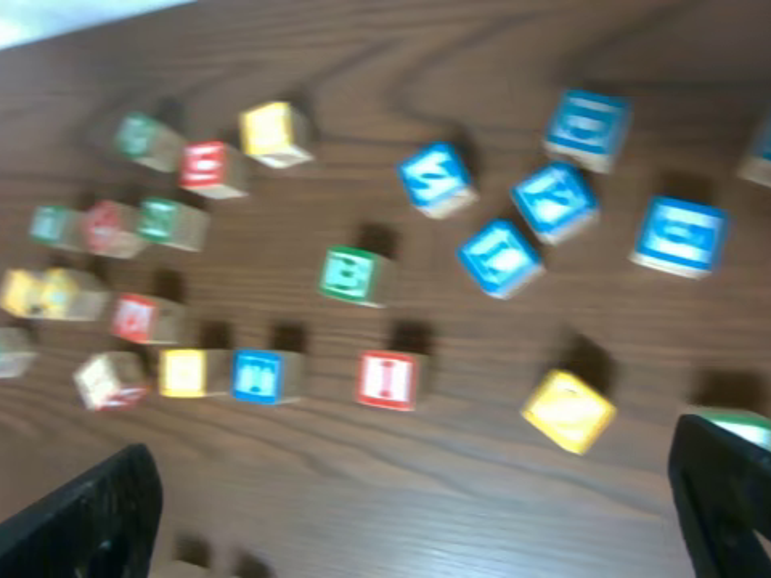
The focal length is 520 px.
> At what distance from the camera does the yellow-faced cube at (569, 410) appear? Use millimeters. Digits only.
252
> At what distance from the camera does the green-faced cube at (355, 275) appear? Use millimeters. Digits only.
299
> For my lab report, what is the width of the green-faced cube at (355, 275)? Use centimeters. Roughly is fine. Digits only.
4
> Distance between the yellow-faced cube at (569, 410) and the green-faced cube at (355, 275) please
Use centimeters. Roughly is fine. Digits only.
13
